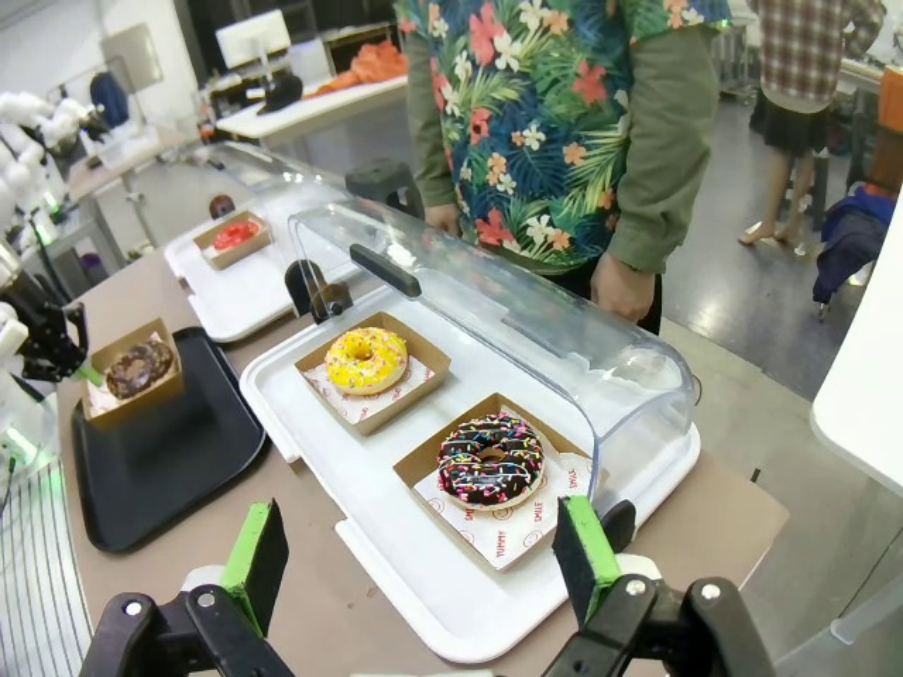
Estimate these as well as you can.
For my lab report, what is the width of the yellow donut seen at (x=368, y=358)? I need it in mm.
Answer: Somewhere near 94 mm.
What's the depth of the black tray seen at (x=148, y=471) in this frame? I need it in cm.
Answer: The camera is 52.7 cm from the black tray seen at (x=148, y=471).
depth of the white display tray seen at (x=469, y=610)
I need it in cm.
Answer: That's 37.0 cm.
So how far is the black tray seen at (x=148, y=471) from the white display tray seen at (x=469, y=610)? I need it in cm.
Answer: Approximately 41.3 cm.
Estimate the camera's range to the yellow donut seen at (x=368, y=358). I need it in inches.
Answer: That's 22.9 in.
